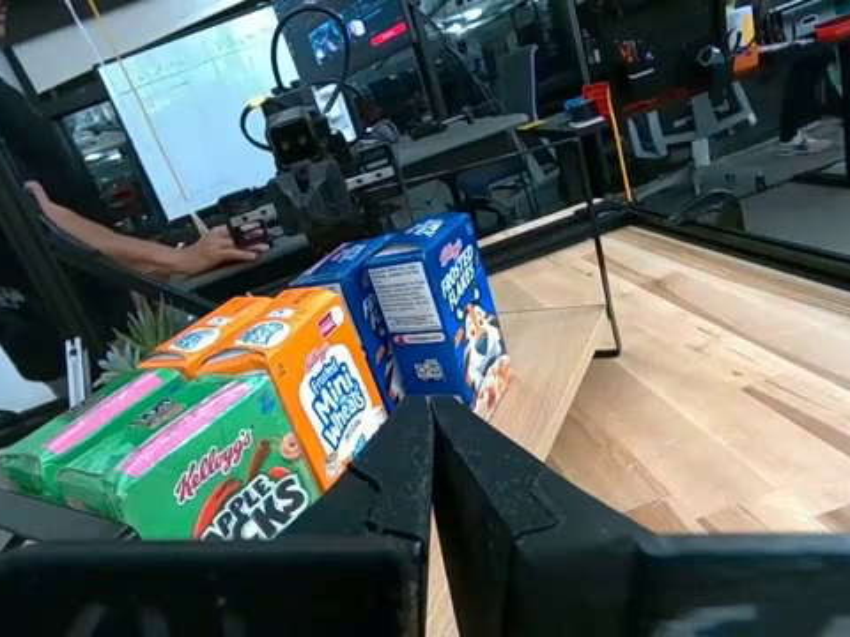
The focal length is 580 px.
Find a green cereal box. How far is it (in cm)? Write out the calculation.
Location: (209, 483)
Opposite edges: (132, 526), (288, 421)
Size in the image = sqrt((288 - 132)^2 + (526 - 421)^2) = 188 px
Actual size ≈ 7.5 cm
Depth = focal length * actual size / size in the image = 580 * 7.5 / 188 = 23.1 cm
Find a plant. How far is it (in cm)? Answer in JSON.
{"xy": [158, 321], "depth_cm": 69.3}
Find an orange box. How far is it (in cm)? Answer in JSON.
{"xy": [300, 345], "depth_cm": 26.7}
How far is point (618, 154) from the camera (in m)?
2.619
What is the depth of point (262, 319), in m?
0.285
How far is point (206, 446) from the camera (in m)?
0.215
